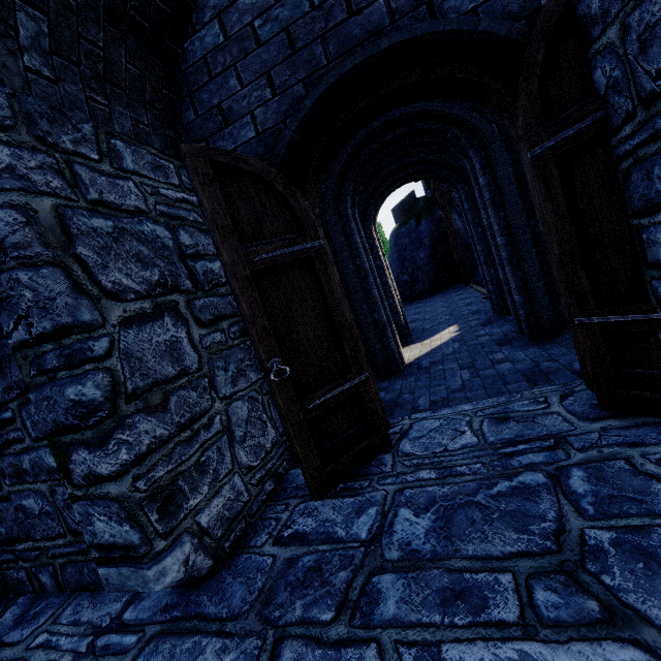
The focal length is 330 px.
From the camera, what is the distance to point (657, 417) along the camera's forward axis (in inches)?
79.7

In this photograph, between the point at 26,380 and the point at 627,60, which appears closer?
the point at 627,60

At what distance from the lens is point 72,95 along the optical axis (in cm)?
204

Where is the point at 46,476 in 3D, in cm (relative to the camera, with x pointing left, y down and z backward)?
(190, 98, -222)

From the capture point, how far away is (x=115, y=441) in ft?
5.67

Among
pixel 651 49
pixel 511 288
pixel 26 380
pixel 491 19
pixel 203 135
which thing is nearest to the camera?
pixel 651 49

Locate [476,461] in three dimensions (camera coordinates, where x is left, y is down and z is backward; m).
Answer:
(-1.00, 0.89, -2.26)

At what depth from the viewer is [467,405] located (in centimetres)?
312

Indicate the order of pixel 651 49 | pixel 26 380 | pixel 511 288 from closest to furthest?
pixel 651 49 < pixel 26 380 < pixel 511 288

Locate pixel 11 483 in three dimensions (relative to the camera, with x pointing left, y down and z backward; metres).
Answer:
(2.27, 1.09, -2.35)

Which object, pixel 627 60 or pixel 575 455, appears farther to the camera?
pixel 575 455

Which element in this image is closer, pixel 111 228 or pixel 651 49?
pixel 651 49

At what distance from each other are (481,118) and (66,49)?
3.95m

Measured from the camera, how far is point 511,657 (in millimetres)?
1146

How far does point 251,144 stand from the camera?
2.71 m

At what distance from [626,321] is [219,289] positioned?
2896 millimetres

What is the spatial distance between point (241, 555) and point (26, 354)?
1.72 metres

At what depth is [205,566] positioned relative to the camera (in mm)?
1979

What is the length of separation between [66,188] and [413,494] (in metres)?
2.76

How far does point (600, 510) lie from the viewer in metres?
1.58

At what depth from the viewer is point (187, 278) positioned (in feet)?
8.32

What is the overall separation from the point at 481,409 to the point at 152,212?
123 inches

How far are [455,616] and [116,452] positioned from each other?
1.75 m
